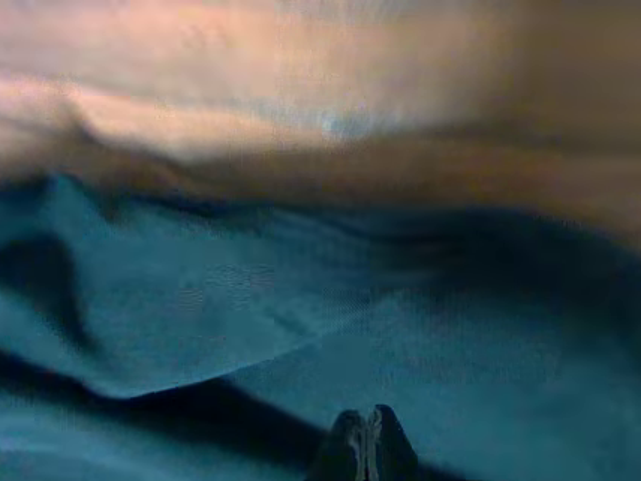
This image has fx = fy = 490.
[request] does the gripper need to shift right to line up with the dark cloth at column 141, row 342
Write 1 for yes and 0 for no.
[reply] 0
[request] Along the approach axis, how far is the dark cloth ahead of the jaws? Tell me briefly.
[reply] Something like 0.043 m.
